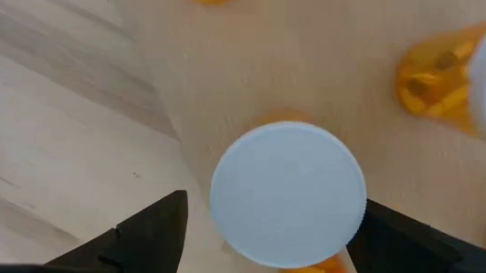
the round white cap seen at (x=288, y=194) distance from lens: 8.0cm
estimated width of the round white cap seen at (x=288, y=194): 4.3cm
